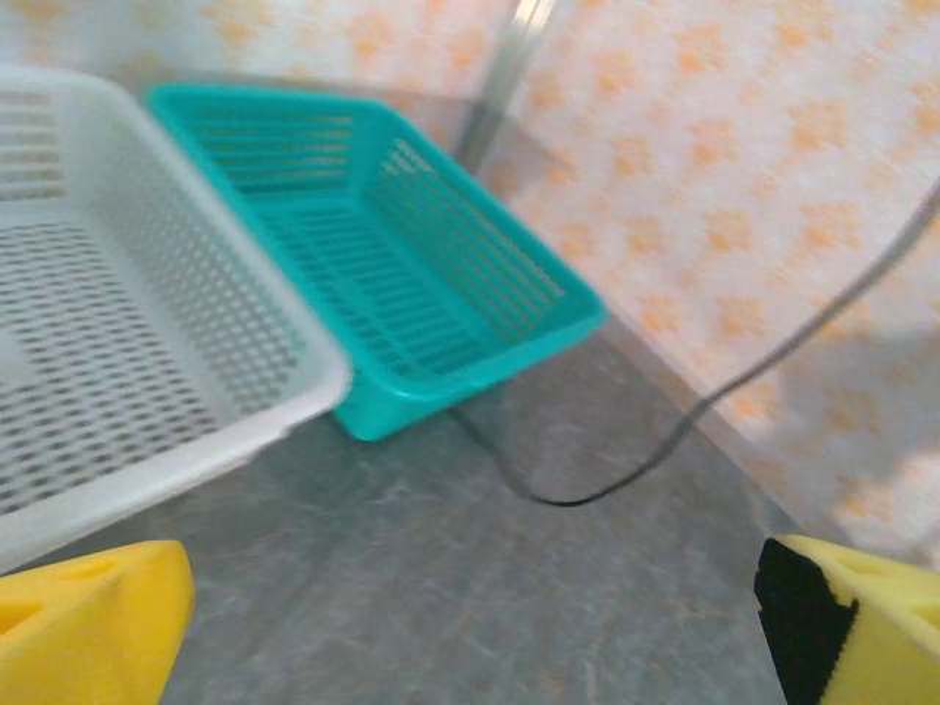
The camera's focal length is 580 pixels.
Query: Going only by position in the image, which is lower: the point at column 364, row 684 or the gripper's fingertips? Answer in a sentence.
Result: The point at column 364, row 684 is lower in the image.
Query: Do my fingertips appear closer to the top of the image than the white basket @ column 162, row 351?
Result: No.
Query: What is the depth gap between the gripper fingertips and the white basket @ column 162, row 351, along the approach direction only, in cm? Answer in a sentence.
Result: Measured along the approach axis, the fingertips are short of the white basket @ column 162, row 351 by 29.7 cm.
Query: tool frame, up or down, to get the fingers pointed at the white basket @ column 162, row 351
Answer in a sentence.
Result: For pointing at the white basket @ column 162, row 351, the required vertical shift in gripper coordinates is down.
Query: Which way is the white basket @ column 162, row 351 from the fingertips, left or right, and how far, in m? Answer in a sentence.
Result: The lateral shift required before the jaws line up with the white basket @ column 162, row 351 is 0.220 m left.
